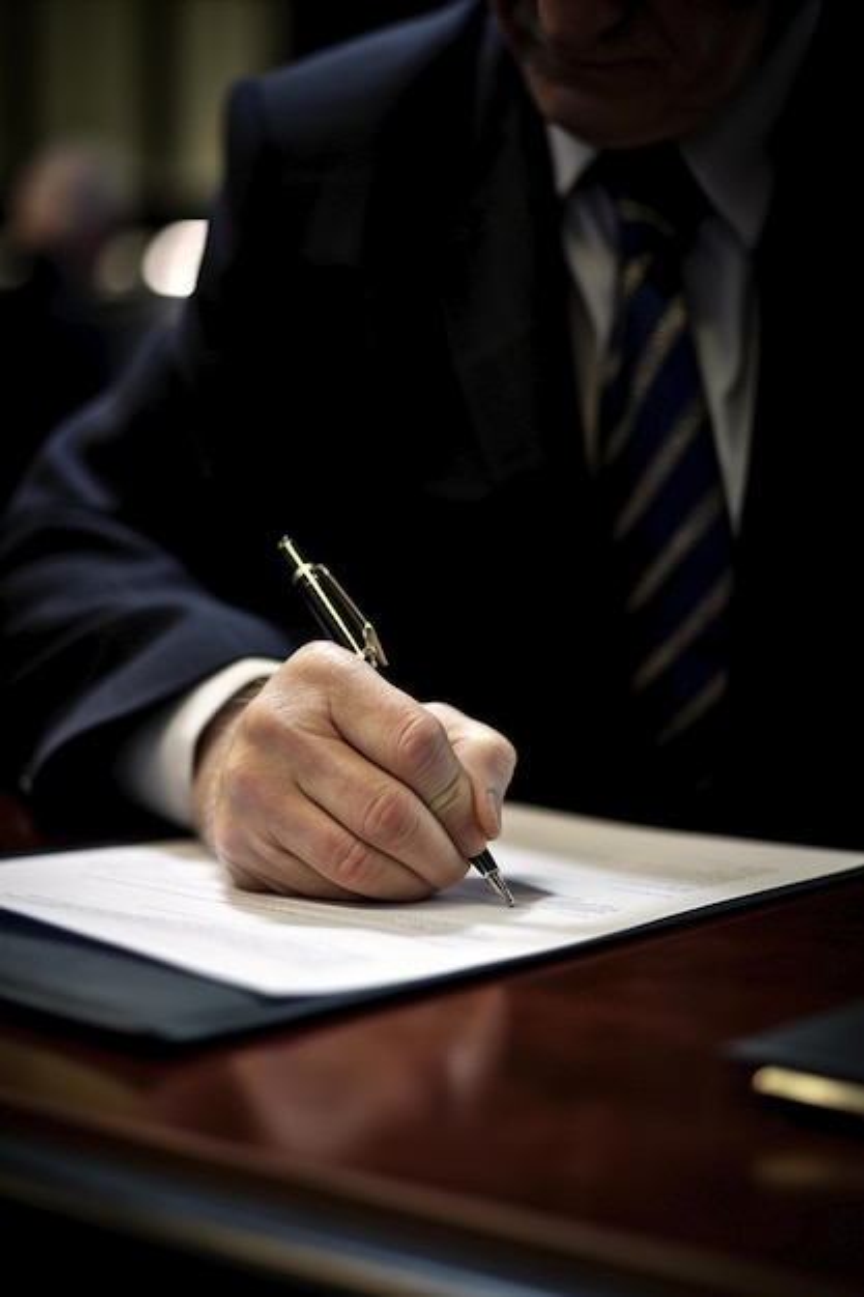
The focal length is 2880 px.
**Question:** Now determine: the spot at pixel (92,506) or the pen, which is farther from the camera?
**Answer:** spot at pixel (92,506)

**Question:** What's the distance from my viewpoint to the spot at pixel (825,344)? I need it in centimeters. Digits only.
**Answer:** 117.7

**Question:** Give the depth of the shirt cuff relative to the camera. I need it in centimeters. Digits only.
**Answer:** 107.3

